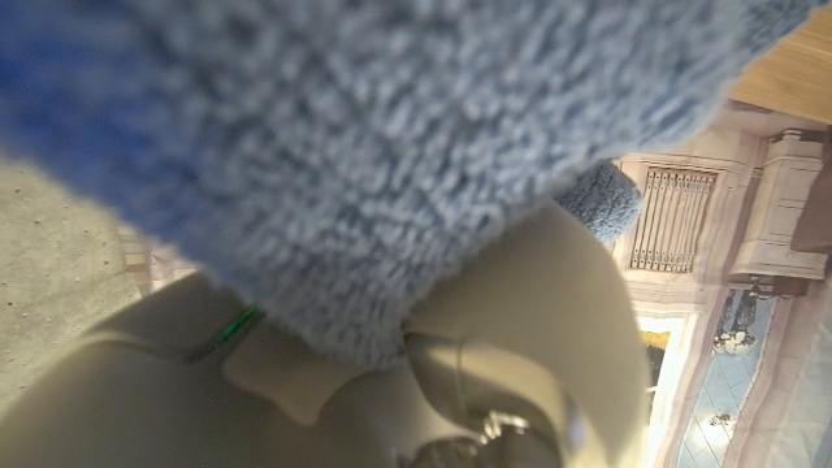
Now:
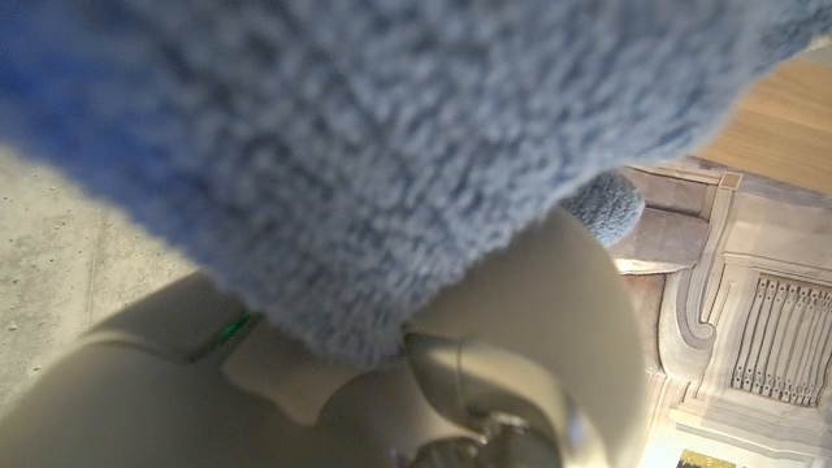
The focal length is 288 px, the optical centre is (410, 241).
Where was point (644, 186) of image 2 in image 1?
hidden
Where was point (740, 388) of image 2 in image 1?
[636, 267]
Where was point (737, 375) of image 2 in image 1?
[634, 256]
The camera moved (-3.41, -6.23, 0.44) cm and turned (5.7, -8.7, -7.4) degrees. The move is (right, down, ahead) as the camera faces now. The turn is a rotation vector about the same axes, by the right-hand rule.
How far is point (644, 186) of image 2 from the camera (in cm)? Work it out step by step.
Match in image 1: hidden, so can't triangulate
Depth ≈ 47.2 cm
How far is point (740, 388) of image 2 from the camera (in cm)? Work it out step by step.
Match in image 1: (636, 267)
Lens distortion: small, but non-square pixels can throw off triangulation
Depth ≈ 48.1 cm
